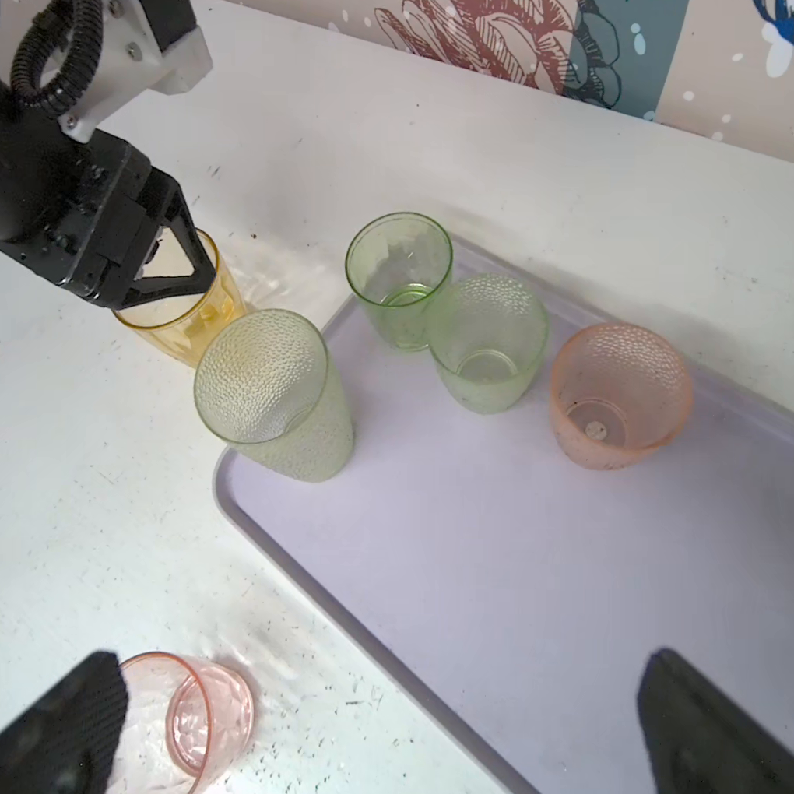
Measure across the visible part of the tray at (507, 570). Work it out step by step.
Real size ≈ 28.1 cm
Edges: (423, 708), (727, 379)
Size in the image = √((727 − 423)² + (708 − 379)²) = 448 px
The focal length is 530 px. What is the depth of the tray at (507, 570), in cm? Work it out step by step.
Distance from the camera = focal length × real size / size in the image = 530 × 28.1 / 448 = 33.2 cm
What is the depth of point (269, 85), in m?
0.577
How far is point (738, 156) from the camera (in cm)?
43.6
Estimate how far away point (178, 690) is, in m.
0.338
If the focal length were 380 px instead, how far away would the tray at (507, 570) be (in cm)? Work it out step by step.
Distance from the camera = focal length × real size / size in the image = 380 × 28.1 / 448 = 23.8 cm
